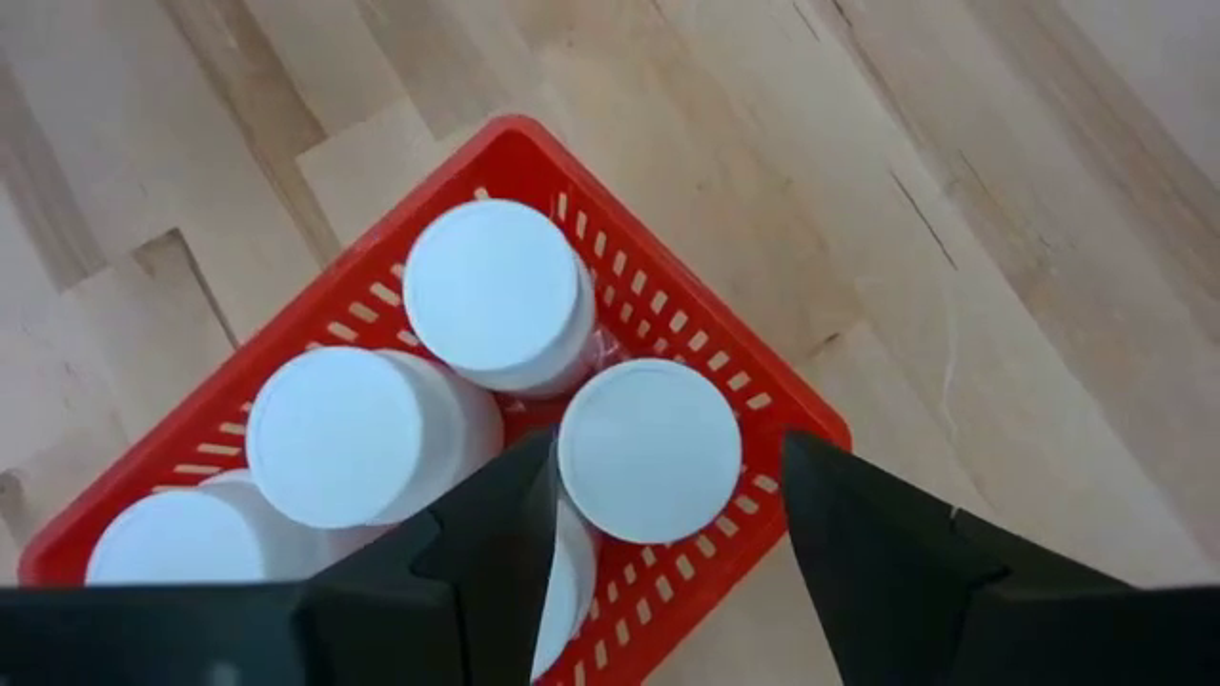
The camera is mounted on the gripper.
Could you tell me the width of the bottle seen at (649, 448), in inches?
1.4 inches

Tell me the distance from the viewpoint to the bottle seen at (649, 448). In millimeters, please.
119 millimeters

